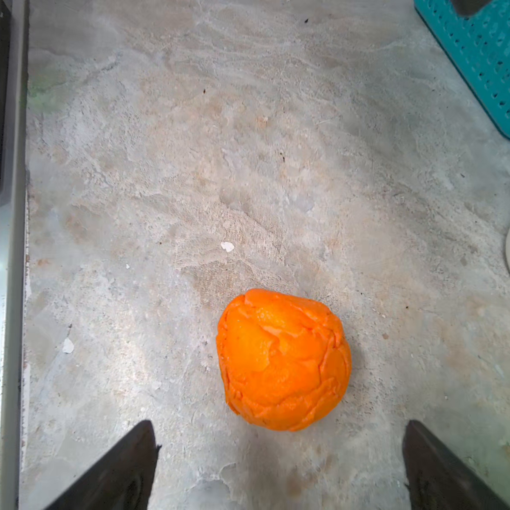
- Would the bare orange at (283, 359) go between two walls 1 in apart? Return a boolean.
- False
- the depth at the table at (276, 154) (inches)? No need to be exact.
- Roughly 9 in.
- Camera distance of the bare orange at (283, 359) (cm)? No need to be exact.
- Looks like 12 cm.
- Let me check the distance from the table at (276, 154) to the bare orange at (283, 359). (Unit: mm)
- My estimate is 169 mm.
